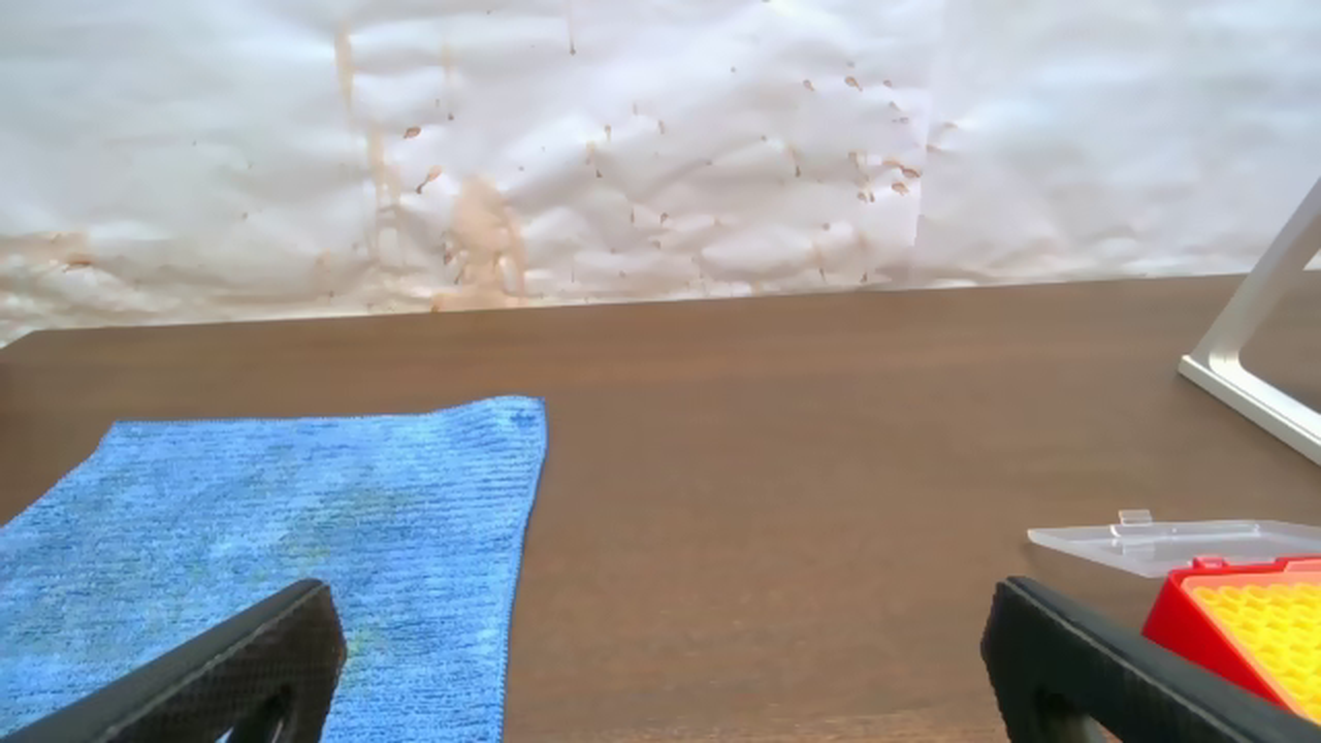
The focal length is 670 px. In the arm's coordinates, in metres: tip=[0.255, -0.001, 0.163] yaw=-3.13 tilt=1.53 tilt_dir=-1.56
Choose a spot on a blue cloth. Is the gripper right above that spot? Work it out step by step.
Blue cloth: at (213, 508)
Going straight down, the gripper lands: below the picture
Offset right in the picture: about -0.272 m
Offset up in the picture: about 0.220 m
Picture right, in the arm's axes = (cos(yaw), sin(yaw)) = (cos(-3.13), sin(-3.13)) = (-1.000, -0.012)
Picture up, in the arm's axes = (-sin(yaw), cos(yaw)) = (0.012, -1.000)
Move = offset right * picture right + offset up * picture up = -0.272 * (-1.000, -0.012) + 0.220 * (0.012, -1.000) = (0.275, -0.217) m
Target = tip + move = (0.255, -0.001) + (0.275, -0.217) = (0.530, -0.218) m
Distance to move = sqrt(0.275^2 + (-0.217)^2) = 0.350 m
Lined up (within 0.02 m)? 0.350 >= 0.02, so no
